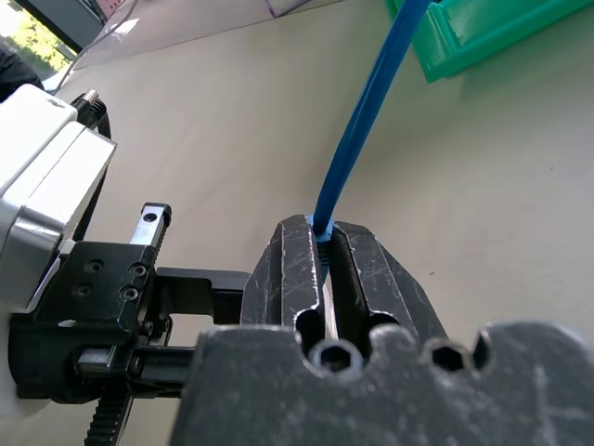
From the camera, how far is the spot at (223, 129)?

27.3 cm

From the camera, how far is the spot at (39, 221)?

7.8 cm

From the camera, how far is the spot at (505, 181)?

14.3 cm

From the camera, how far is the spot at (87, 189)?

8.8 cm

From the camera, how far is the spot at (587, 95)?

14.0 cm

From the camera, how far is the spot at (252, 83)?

28.2 cm

